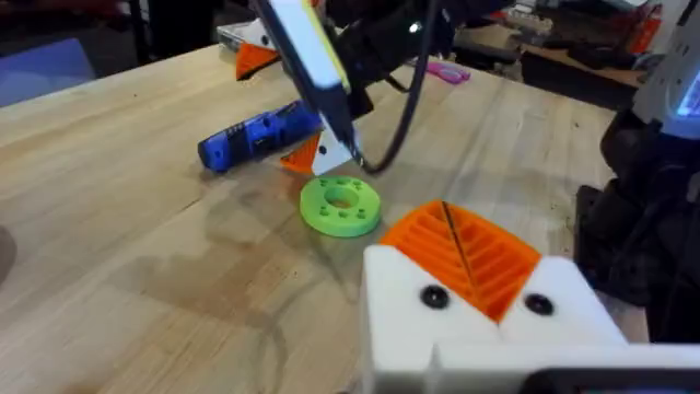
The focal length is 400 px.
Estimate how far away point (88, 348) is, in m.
0.28
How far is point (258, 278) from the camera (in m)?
0.35
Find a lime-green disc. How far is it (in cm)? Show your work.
Location: (339, 206)
Edge pixels: (300, 206), (380, 206)
Size in pixels = 380 - 300 = 80 px
True size: about 8.6 cm
Distance from the camera = focal length * true size / size in pixels = 400 * 8.6 / 80 = 43.0 cm
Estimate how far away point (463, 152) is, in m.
0.60
